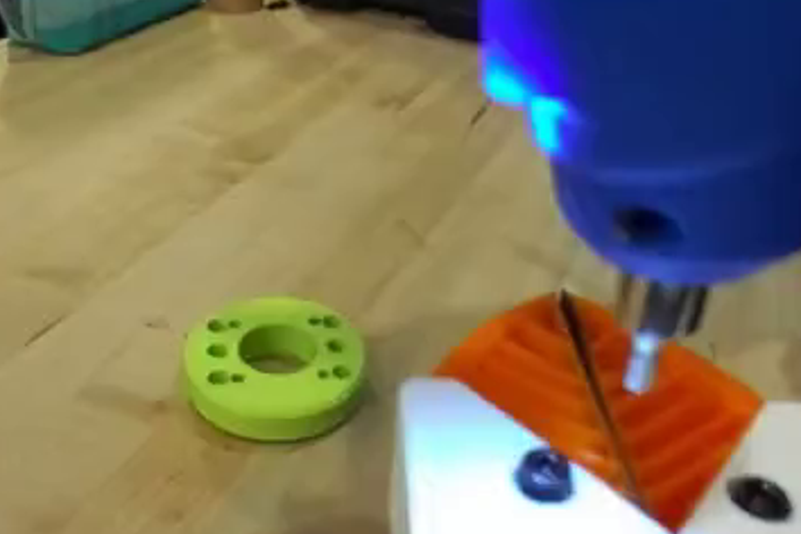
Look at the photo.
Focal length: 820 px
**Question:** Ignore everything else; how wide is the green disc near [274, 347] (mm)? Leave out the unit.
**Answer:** 83

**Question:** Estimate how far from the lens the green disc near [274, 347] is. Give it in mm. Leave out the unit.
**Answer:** 416

